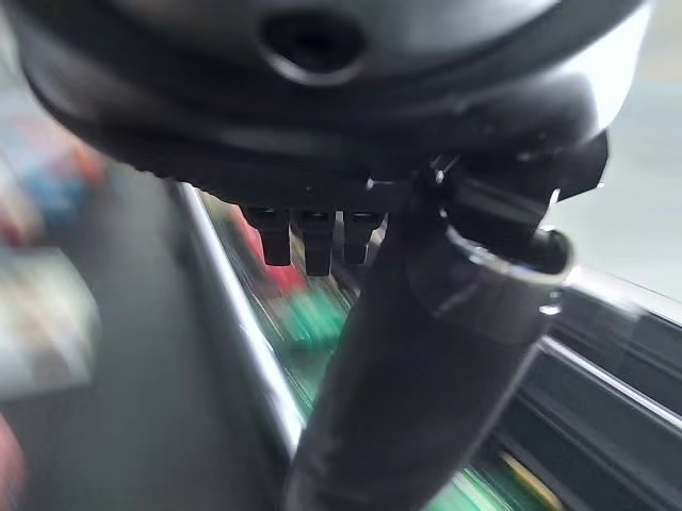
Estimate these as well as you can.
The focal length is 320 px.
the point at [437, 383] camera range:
67 mm
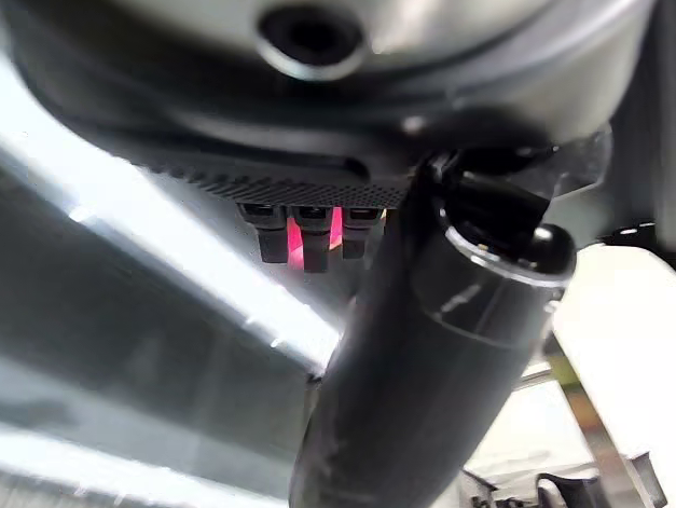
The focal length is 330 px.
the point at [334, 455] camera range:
80 mm
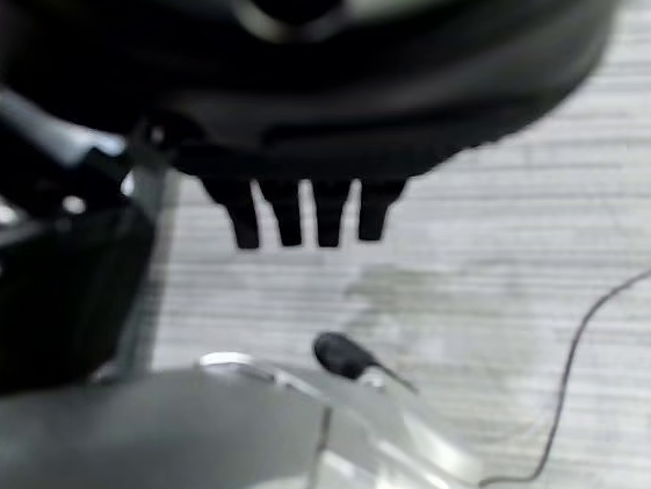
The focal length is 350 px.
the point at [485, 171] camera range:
562 mm
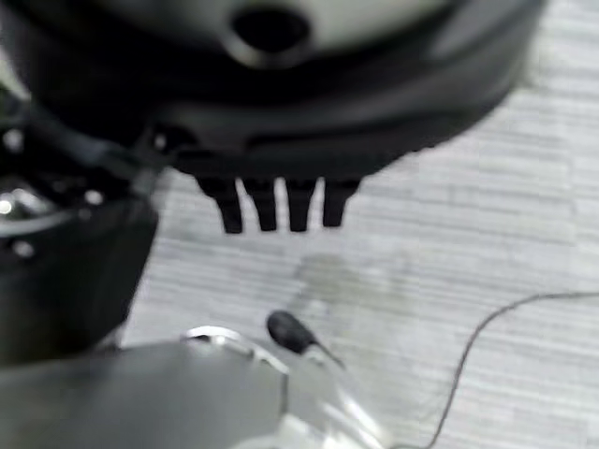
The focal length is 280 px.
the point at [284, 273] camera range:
572 mm
